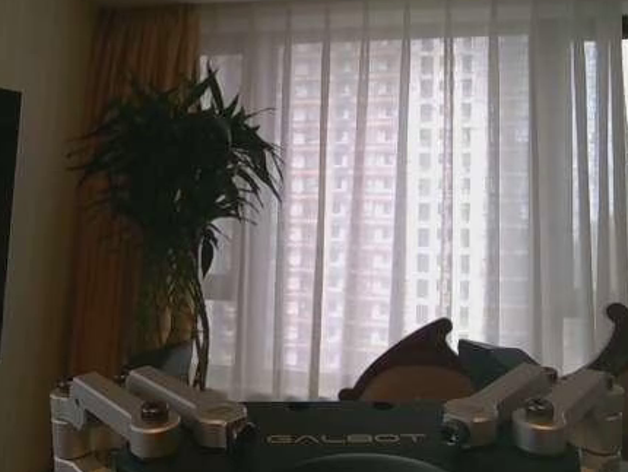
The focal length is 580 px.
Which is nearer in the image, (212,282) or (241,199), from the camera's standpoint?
(241,199)

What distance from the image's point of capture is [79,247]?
267.8cm

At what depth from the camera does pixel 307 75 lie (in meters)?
2.731

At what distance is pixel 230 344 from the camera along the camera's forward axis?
2689 millimetres

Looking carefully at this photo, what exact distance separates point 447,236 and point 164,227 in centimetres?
125.1

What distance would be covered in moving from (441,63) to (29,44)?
5.890 ft

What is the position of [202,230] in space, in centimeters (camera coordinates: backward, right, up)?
(-205.0, -40.0, 2.2)

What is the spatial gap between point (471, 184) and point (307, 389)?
1161 mm

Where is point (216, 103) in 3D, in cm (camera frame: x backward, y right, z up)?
(-208.5, -35.6, 48.8)

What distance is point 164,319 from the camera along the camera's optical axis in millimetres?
2074

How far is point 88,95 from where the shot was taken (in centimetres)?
273.2

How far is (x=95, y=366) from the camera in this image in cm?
251.6

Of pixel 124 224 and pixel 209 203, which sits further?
pixel 124 224

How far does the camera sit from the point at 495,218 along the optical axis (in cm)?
254.0

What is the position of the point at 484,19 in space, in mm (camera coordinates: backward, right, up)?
(-2619, 777, 991)

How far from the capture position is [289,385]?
262.2 centimetres

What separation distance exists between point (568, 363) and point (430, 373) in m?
0.780

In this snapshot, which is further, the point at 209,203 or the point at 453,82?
the point at 453,82

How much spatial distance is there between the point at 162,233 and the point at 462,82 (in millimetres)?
1513

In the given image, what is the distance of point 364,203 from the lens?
2633 mm

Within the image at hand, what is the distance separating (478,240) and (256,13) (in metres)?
1.523
